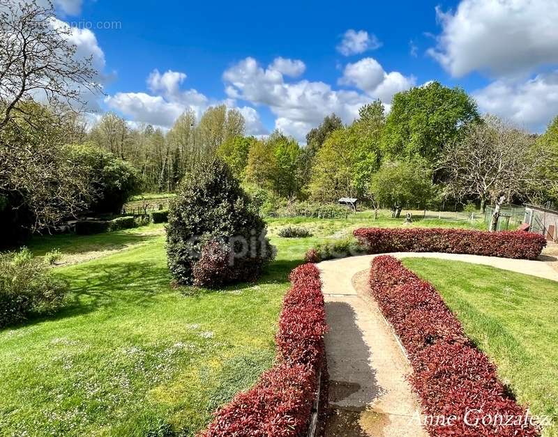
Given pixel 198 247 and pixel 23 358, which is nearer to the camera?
pixel 23 358

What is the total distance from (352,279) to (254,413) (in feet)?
27.0

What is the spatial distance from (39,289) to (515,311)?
12401 mm

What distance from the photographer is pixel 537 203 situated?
2797cm

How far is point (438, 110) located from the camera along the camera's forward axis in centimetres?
3609

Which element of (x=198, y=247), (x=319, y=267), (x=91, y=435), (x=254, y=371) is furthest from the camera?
(x=319, y=267)

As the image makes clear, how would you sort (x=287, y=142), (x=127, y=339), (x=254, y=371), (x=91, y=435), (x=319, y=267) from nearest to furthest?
1. (x=91, y=435)
2. (x=254, y=371)
3. (x=127, y=339)
4. (x=319, y=267)
5. (x=287, y=142)

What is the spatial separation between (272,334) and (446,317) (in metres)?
3.54

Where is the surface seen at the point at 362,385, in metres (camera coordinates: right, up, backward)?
(1.44, -2.89, -5.57)

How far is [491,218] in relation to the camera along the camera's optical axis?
2012cm

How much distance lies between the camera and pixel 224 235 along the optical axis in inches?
386

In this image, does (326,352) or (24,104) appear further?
(24,104)

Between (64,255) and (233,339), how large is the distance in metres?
15.6

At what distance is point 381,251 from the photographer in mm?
15219

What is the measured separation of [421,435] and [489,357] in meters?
2.77

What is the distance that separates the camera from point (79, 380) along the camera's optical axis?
16.7 ft

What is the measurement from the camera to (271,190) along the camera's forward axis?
42875 millimetres

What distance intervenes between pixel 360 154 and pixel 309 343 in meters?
35.2

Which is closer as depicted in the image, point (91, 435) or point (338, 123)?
point (91, 435)

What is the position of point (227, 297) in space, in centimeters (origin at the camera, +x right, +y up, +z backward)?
(-149, -226, -921)

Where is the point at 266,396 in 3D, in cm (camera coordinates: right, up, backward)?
(-16, -216, -389)

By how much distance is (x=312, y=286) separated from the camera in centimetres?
808

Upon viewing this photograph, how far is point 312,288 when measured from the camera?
26.0ft
